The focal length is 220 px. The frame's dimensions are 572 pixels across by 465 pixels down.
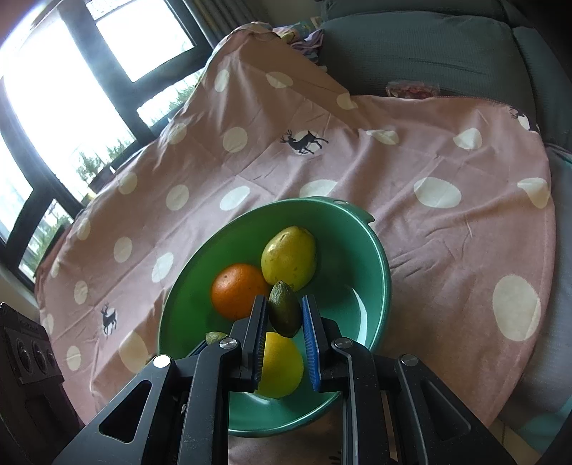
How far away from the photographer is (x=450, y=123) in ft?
0.954

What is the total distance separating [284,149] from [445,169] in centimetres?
32.2

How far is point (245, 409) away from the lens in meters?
0.143

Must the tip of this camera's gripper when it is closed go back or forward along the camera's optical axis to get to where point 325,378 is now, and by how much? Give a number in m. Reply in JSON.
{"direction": "back", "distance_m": 0.063}

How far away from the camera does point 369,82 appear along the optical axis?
0.397 meters

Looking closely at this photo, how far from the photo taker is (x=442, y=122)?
11.87 inches

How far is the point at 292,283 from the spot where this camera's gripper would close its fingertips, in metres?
0.071

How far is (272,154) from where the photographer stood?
448 millimetres

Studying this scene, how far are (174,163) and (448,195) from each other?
57.5 cm

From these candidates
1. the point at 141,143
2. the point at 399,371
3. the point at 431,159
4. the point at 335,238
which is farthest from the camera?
the point at 141,143

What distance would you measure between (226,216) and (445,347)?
36.1cm

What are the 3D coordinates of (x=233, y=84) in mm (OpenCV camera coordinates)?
(-128, -400, 434)

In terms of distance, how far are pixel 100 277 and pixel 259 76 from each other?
62.5 centimetres

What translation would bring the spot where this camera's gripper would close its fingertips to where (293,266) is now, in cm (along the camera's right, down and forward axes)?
(0.7, -1.7, 6.6)

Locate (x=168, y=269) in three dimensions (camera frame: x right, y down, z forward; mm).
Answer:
(-210, 45, 358)

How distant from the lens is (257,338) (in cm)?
8.5

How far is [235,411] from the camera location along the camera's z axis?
135 millimetres

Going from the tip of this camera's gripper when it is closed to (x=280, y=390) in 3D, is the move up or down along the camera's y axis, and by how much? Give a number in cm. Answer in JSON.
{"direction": "down", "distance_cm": 6.7}

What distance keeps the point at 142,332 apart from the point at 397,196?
15.70 inches

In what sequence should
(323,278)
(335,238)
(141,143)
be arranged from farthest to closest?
(141,143) > (323,278) > (335,238)

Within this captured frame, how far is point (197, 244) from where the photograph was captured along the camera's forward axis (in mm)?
353

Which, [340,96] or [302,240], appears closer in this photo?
[302,240]

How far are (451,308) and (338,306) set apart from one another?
104 millimetres

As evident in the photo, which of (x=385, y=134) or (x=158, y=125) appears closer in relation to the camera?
(x=385, y=134)

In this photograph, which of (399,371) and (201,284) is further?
(201,284)

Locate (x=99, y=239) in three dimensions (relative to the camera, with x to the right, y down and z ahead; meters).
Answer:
(-0.495, -0.013, 0.435)

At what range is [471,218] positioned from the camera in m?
0.182
